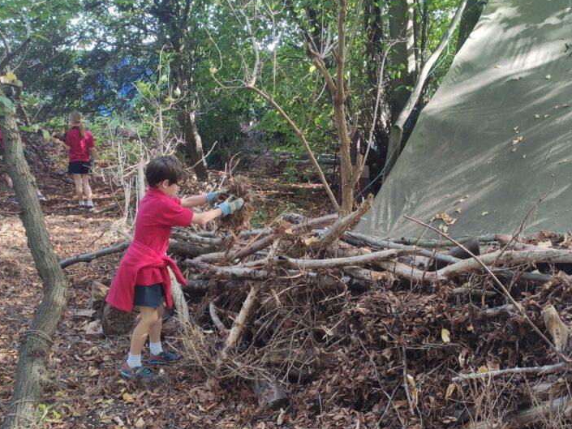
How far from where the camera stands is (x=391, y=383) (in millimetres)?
3019

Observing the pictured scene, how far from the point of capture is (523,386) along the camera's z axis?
2.50 metres

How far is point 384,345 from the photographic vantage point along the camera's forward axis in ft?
10.4

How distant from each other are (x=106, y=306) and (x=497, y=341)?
3.06 metres

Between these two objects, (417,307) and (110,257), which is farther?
(110,257)

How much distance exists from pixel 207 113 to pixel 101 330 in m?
7.03

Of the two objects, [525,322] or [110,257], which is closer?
[525,322]

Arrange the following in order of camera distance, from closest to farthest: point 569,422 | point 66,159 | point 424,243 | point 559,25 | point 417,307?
point 569,422 → point 417,307 → point 424,243 → point 559,25 → point 66,159

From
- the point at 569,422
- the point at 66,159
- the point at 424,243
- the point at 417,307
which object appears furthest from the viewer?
the point at 66,159

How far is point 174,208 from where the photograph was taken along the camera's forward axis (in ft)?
11.9

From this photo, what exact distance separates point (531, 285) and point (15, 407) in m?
2.99

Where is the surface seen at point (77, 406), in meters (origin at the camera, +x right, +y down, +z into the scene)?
(-1.31, 1.22, 3.47)

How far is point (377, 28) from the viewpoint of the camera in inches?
332

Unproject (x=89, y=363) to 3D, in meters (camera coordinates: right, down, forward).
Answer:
(-1.43, 1.09, 4.01)

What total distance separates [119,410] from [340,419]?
1441mm

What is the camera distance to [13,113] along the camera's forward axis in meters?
3.35

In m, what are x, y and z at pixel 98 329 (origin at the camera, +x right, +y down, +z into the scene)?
(-1.51, 0.94, 4.46)

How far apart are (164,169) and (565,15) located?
15.9 feet

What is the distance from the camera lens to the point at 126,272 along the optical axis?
3.68 meters

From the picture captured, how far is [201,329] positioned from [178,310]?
23 cm

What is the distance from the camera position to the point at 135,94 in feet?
33.1

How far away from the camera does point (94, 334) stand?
174 inches

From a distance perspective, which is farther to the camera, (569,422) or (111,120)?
(111,120)
